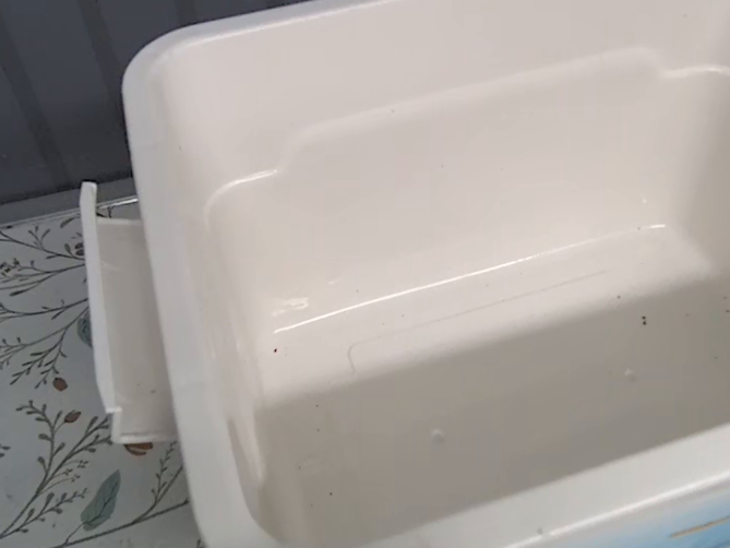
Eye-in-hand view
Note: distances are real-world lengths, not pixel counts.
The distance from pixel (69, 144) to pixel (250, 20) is 26 cm.
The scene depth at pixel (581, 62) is 38 cm.
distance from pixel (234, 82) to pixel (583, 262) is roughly 24 cm
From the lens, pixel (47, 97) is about 49 cm away.
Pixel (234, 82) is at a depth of 32 cm.
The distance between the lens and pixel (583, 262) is 45 cm.
